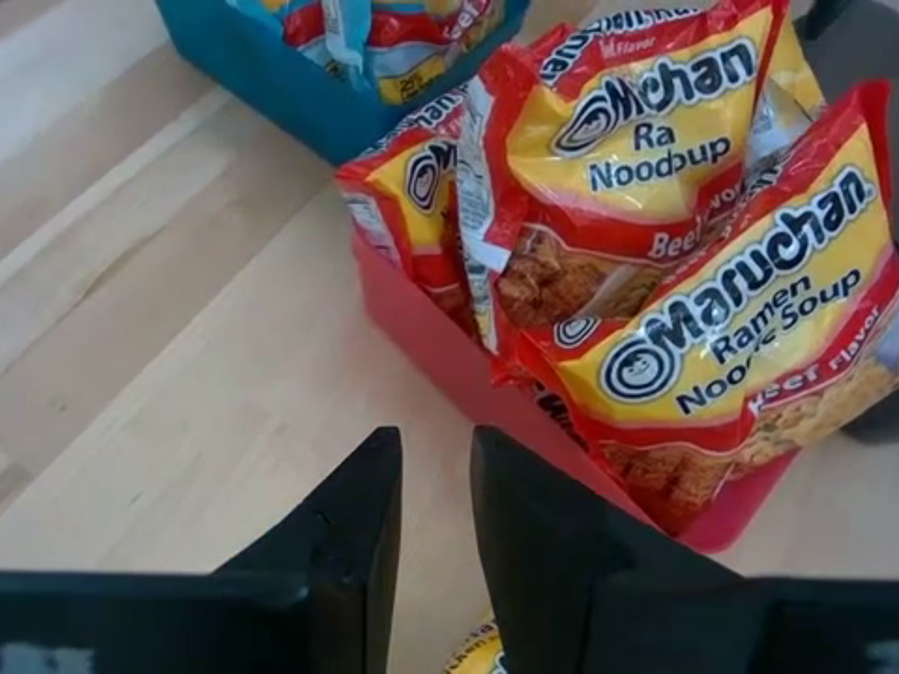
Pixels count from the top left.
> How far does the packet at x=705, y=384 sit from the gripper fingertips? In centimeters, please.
11.6 cm
